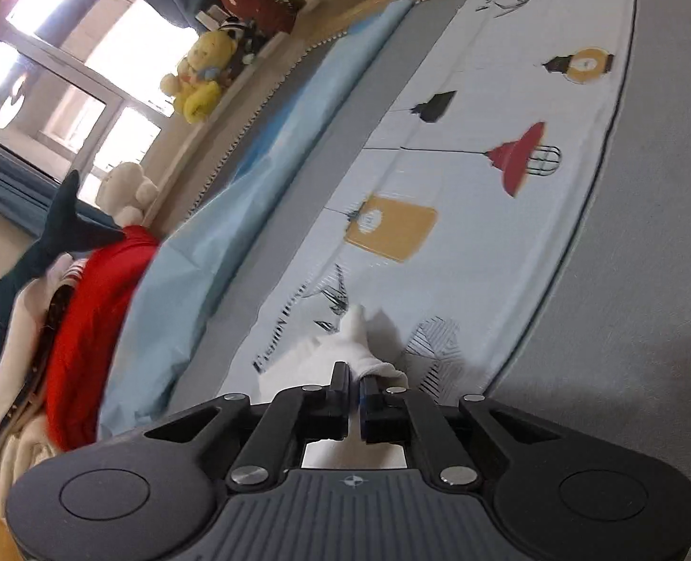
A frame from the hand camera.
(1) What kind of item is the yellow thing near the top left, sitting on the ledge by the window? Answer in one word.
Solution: Toy
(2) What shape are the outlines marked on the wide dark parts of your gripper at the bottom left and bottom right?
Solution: Round, like ovals
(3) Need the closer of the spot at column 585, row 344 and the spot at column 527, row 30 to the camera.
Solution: The spot at column 585, row 344
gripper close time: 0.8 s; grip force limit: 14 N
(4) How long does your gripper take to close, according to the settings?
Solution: 0.8 seconds
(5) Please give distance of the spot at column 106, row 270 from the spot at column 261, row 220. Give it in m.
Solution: ~0.397 metres
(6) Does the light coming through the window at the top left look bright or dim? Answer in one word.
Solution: Bright
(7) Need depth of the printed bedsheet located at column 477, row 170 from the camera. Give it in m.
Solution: ~0.282 metres
